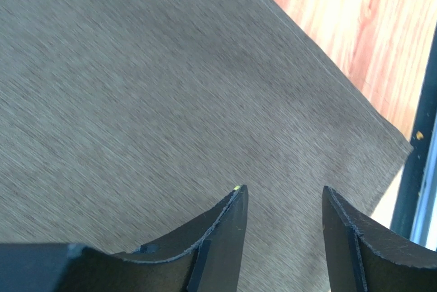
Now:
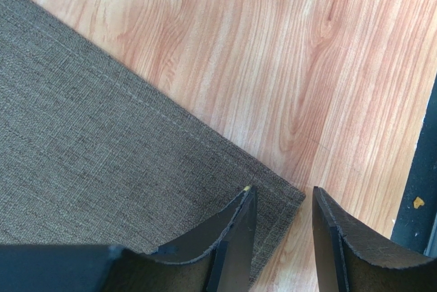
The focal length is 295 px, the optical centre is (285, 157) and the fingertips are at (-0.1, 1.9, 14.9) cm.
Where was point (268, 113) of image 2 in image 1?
[336, 57]
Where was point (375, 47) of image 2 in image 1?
[396, 29]
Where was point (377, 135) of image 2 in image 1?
[398, 82]
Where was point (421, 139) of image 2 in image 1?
[421, 95]
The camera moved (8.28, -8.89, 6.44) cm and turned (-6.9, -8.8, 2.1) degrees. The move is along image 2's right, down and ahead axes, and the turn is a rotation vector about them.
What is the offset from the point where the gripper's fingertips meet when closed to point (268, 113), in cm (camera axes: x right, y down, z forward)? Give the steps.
Match in image 1: (336, 57)
Lens distortion: small
Corrected for the turn = (336, 57) rotated by (6.9, 8.8, -2.1) degrees = (384, 8)
Parallax in x = 384 − 268 = 116 px
Pixels from centre = 384 − 285 = 99 px
Depth = (focal length × move right − pixels from centre × move ahead) / parallax = (295 × 8.28 − 99 × 6.44) / 116 = (2442.6 − 637.56) / 116 = 1805.04 / 116 = 15.6 cm
Right of the camera = (x − centre x) × depth / focal length = (268 − 285) × 15.6 / 295 = -0.9 cm
Down from the camera = (y − centre y) × depth / focal length = (113 − 157) × 15.6 / 295 = -2.3 cm
Offset = (right, down, depth) − fingertips = (-0.9, -2.3, 15.6) − (-0.1, 1.9, 14.9) = (-0.8, -4.2, 0.7) cm
Between the fingers? no
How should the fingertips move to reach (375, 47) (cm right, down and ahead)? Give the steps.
Match in image 1: (396, 29)
Lens distortion: small
Corrected for the turn = (396, 29) rotated by (6.9, 8.8, -2.1) degrees = (455, -33)
Parallax in x = 455 − 375 = 80 px
Pixels from centre = 455 − 285 = 170 px
Depth = (focal length × move right − pixels from centre × move ahead) / parallax = (295 × 8.28 − 170 × 6.44) / 80 = (2442.6 − 1094.8) / 80 = 1347.8 / 80 = 16.8 cm
Right of the camera = (x − centre x) × depth / focal length = (375 − 285) × 16.8 / 295 = 5.1 cm
Down from the camera = (y − centre y) × depth / focal length = (47 − 157) × 16.8 / 295 = -6.3 cm
Offset = (right, down, depth) − fingertips = (5.1, -6.3, 16.8) − (-0.1, 1.9, 14.9) = (5.2, -8.2, 1.9) cm
Between the fingers? no
